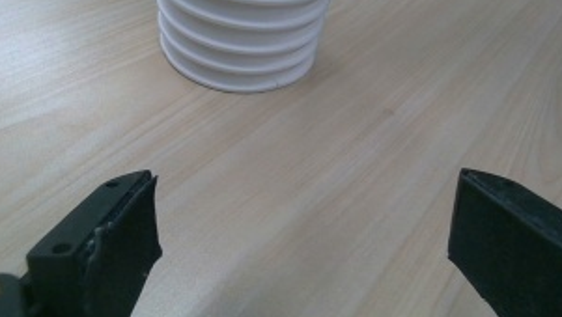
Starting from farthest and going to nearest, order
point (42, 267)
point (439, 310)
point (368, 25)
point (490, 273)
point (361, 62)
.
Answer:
point (368, 25) > point (361, 62) > point (439, 310) > point (490, 273) > point (42, 267)

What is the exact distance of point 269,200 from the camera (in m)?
0.17

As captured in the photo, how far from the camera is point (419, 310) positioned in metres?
0.15

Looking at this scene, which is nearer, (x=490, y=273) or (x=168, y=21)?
(x=490, y=273)

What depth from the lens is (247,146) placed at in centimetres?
18.4

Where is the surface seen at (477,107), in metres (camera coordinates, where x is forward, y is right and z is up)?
(0.235, 0.111, 0.029)

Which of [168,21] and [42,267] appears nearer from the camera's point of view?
[42,267]

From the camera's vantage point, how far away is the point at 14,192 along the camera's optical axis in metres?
0.15

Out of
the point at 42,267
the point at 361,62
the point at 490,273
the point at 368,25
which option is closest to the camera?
the point at 42,267

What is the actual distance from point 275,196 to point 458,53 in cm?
17.8

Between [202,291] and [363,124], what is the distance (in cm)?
11.7

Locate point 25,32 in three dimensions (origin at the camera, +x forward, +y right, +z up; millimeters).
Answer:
(208, -135, 66)

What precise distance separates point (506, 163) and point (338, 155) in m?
0.09

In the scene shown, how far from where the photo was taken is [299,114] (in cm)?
20.4

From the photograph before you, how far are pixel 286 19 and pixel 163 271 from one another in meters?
0.12

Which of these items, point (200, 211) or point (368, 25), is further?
point (368, 25)

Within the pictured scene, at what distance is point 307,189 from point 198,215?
0.156ft

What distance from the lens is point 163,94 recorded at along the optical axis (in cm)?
19.7

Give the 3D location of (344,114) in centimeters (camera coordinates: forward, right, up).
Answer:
(21.0, 3.2, 2.2)

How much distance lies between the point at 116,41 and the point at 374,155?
0.487ft

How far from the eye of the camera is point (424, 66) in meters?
0.25

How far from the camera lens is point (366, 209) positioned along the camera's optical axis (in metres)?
0.17

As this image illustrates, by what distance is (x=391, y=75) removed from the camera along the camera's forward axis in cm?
24.0
